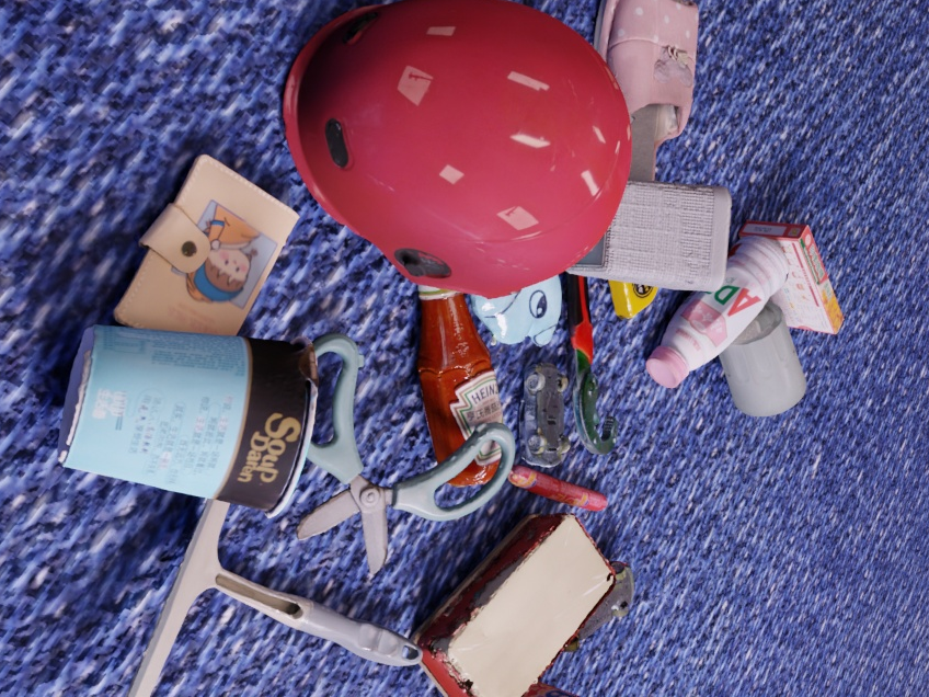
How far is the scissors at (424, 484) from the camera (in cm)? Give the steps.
Edges: (313, 348), (513, 462)
Physical size parallel to the image plane ≈ 16.3 cm
Size in the image = √((513 − 313)² + (462 − 348)²) = 230 px
Focal length ≈ 1010 px
Depth = focal length × physical size ÷ size in the image = 1010 × 16.3 ÷ 230 = 71.6 cm
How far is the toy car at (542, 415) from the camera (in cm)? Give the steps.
Edges: (545, 362), (545, 468)
Physical size parallel to the image plane ≈ 9.1 cm
Size in the image = 468 − 362 = 106 px
Depth = focal length × physical size ÷ size in the image = 1010 × 9.1 ÷ 106 = 86.7 cm
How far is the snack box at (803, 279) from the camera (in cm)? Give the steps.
Edges: (768, 221), (830, 334)
Physical size parallel to the image plane ≈ 14.4 cm
Size in the image = √((830 − 768)² + (334 − 221)²) = 129 px
Depth = focal length × physical size ÷ size in the image = 1010 × 14.4 ÷ 129 = 112.7 cm
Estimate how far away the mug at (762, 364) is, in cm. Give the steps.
Edges: (765, 304), (798, 403)
Physical size parallel to the image plane ≈ 11.5 cm
Size in the image = √((798 − 765)² + (403 − 304)²) = 104 px
Depth = focal length × physical size ÷ size in the image = 1010 × 11.5 ÷ 104 = 111.7 cm
